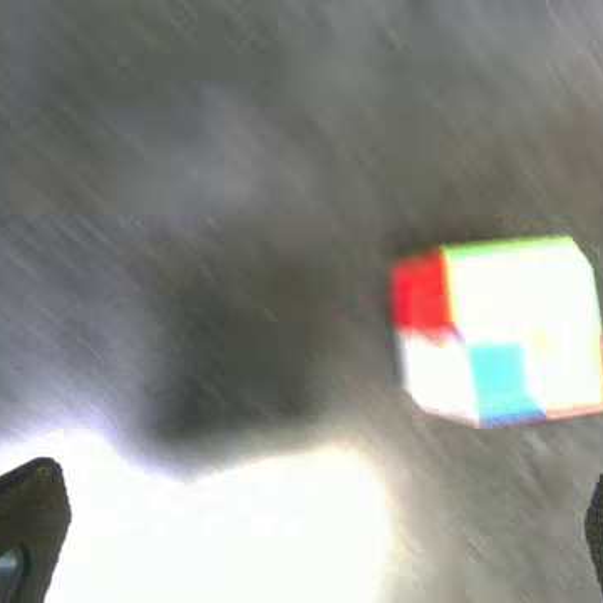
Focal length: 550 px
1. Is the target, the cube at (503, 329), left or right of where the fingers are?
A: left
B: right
B
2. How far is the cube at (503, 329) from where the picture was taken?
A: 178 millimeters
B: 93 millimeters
A
